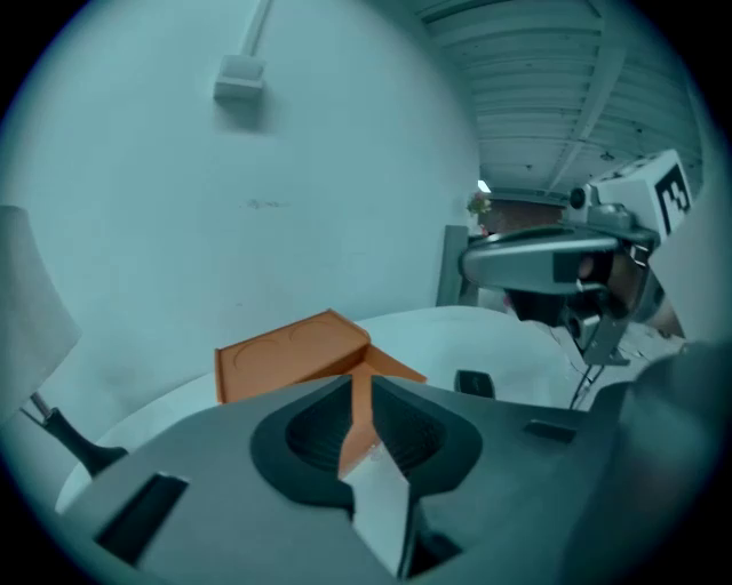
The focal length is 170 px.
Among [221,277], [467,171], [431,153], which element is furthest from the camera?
[467,171]

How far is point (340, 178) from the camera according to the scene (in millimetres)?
380

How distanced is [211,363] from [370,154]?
65.2cm

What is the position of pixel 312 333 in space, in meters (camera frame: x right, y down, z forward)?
(-0.097, 0.075, 0.311)

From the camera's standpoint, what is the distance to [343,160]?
0.369 m

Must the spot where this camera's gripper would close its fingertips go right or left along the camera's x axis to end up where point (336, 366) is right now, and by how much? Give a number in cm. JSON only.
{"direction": "left", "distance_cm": 5.3}

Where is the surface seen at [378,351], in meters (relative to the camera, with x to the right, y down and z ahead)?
(0.022, 0.099, 0.284)

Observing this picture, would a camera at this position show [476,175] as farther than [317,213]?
Yes

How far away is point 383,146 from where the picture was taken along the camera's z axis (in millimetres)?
441

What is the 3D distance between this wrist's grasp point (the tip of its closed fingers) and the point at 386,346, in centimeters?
27.9

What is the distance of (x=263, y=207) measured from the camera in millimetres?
282

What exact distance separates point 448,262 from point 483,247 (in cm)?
94.9

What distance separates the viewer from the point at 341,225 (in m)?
0.424

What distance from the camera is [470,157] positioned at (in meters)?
1.031

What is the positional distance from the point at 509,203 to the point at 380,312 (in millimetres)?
5490

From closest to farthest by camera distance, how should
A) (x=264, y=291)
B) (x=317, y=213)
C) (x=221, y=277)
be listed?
1. (x=221, y=277)
2. (x=264, y=291)
3. (x=317, y=213)

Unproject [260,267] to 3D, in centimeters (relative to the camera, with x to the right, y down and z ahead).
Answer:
(-20.8, -5.0, 31.1)

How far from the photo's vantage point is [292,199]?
31.7 cm

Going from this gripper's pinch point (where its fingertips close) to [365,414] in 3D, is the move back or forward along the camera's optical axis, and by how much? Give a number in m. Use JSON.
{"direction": "forward", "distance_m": 0.113}

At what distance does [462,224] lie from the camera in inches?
44.84

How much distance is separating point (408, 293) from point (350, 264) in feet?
1.270

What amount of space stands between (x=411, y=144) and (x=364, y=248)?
1.533ft

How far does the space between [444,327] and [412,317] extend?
0.321 ft

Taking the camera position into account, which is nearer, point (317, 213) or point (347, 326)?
point (347, 326)

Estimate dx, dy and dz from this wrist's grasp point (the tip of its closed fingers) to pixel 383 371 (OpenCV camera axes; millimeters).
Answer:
(25, 86, 178)

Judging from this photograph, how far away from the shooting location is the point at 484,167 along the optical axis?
2752 mm

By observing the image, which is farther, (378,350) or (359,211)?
(359,211)
